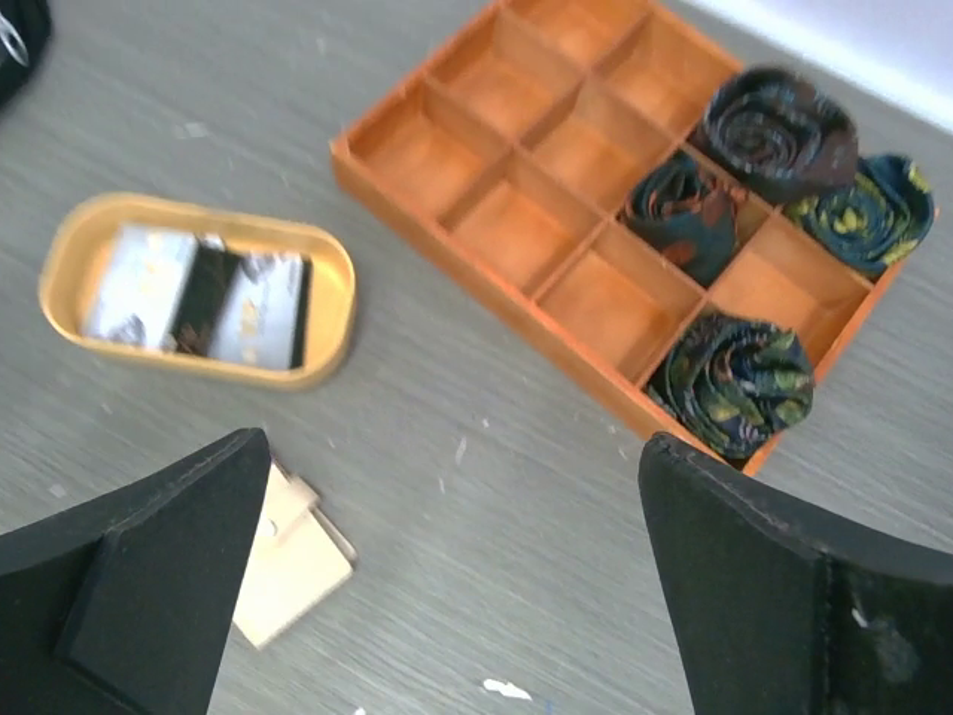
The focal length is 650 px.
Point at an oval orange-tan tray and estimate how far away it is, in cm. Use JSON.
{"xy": [252, 234], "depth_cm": 44.0}
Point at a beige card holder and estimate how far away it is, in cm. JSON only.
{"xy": [300, 554], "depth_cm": 39.5}
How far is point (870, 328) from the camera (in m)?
0.476
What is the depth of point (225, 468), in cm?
12.4
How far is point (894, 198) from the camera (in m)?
0.438
